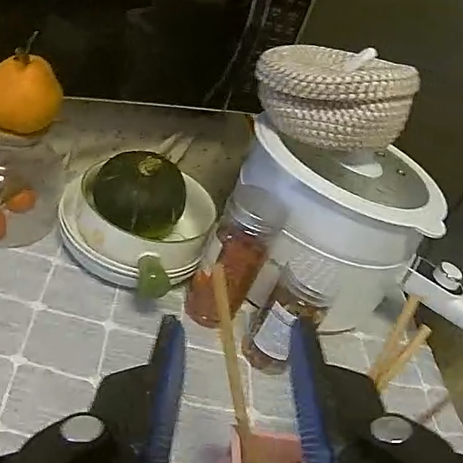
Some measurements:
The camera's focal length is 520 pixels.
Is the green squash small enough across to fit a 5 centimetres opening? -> No.
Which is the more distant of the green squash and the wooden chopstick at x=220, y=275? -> green squash
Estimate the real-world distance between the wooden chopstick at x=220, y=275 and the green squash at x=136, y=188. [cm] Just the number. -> 24.7
